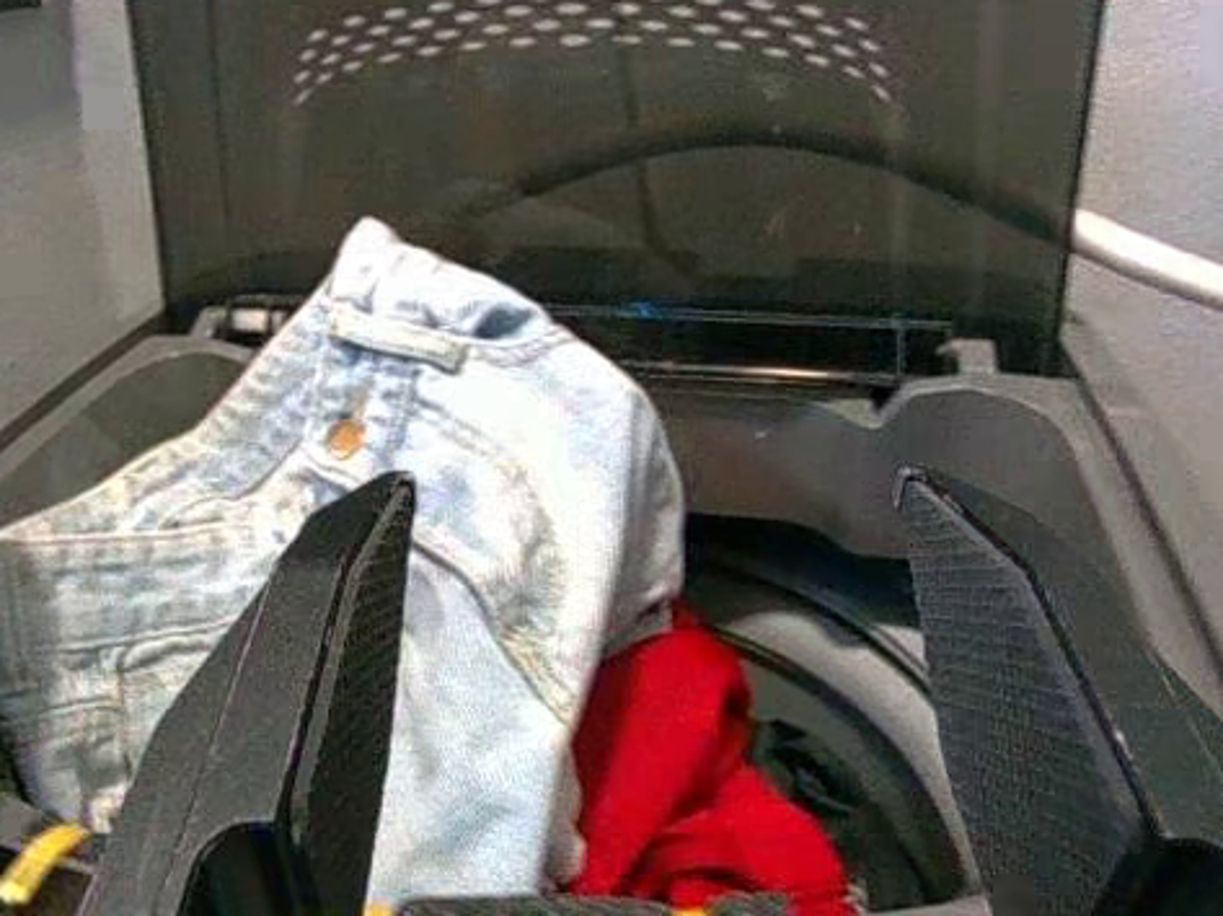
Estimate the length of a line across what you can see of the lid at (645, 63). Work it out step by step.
Real span: about 41.2 cm
Edge pixels: (140, 63), (1089, 63)
Apparent span = 1089 - 140 = 949 px
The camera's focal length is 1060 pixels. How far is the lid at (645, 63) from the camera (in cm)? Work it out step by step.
Distance from the camera = focal length * real span / apparent span = 1060 * 41.2 / 949 = 46.0 cm
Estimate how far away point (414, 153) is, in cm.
49.8
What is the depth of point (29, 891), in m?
0.249
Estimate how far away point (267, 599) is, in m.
0.086
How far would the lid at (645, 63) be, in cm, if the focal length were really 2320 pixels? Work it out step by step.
Distance from the camera = focal length * real span / apparent span = 2320 * 41.2 / 949 = 100.7 cm
